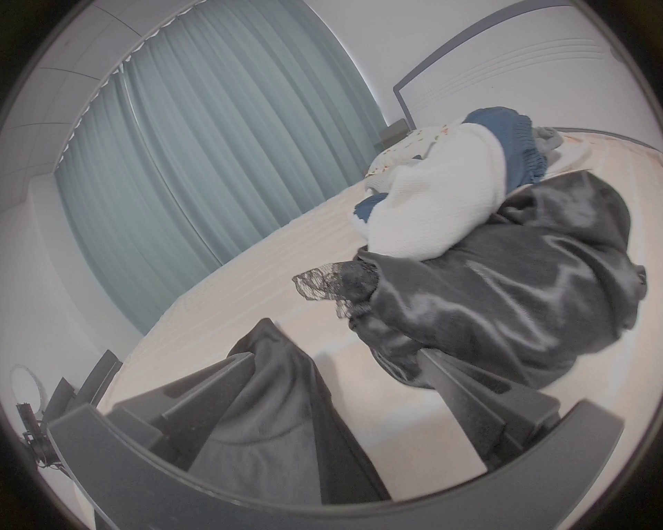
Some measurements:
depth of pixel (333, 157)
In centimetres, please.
121.2 cm.
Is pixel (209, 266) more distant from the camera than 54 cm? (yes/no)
Yes.
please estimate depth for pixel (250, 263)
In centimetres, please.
61.4 cm.
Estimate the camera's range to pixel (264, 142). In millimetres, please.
1076 mm.
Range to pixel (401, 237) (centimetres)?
12.6 cm.
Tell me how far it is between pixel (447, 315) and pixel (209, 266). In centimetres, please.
164.1 cm.
